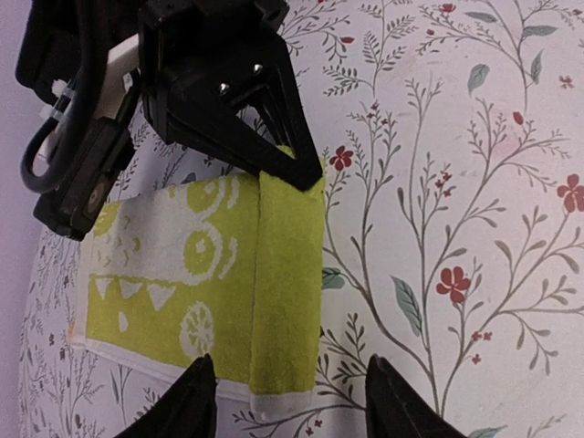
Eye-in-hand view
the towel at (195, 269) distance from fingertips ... 9.6 centimeters
